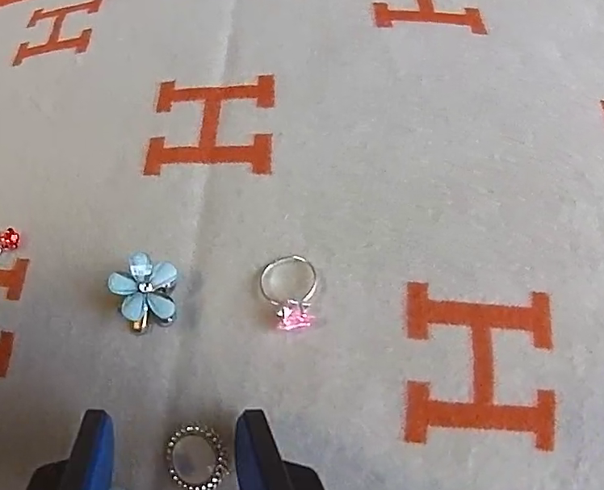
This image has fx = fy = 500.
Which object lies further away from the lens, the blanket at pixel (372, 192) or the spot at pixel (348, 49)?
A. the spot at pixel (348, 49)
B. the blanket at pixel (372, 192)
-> A
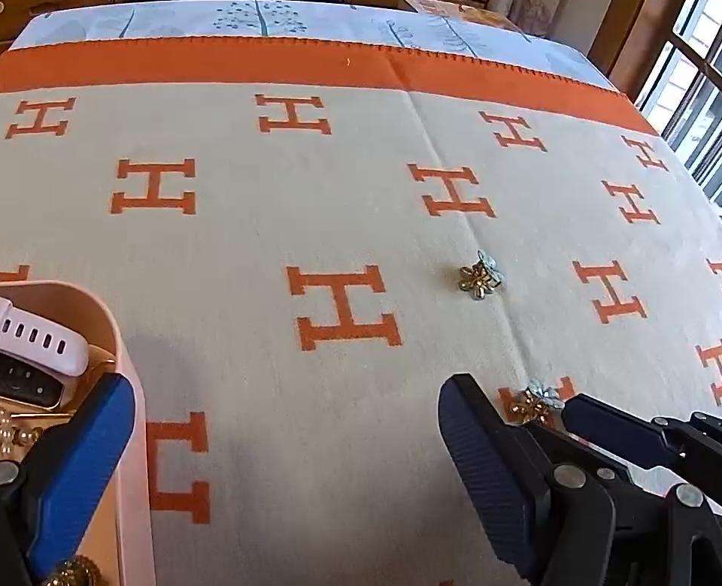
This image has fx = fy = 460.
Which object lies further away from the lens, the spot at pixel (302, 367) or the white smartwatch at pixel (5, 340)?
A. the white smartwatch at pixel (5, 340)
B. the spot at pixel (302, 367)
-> B
